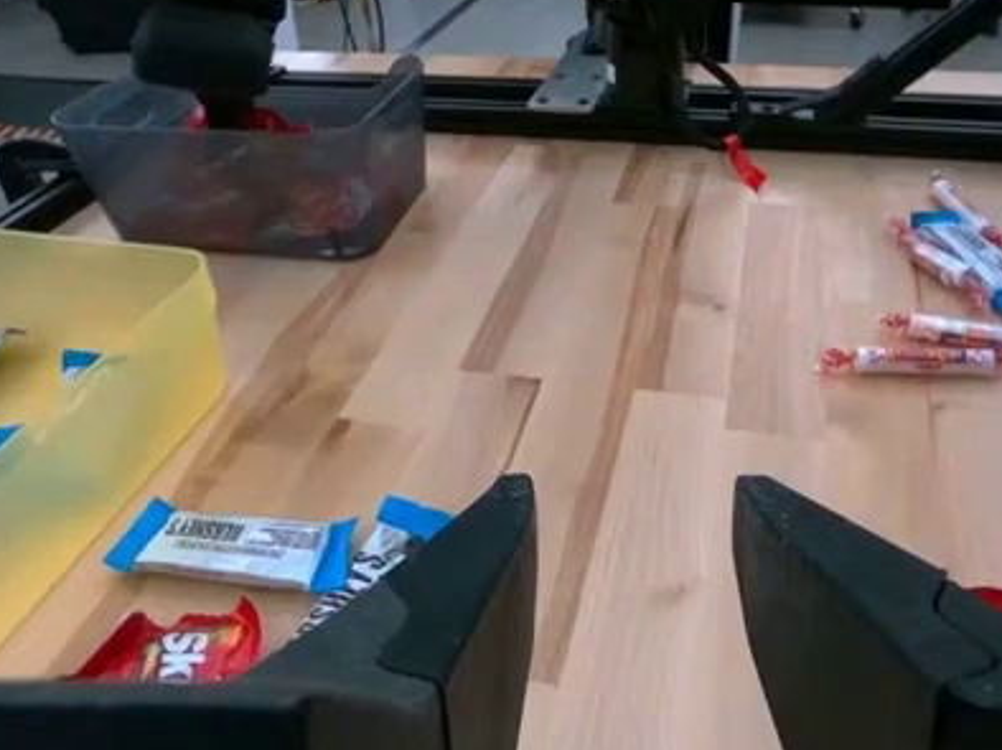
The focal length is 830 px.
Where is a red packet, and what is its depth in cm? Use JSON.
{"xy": [207, 649], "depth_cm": 27.6}
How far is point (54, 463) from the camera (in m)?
0.298
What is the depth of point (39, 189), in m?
0.544
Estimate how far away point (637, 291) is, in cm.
45.2
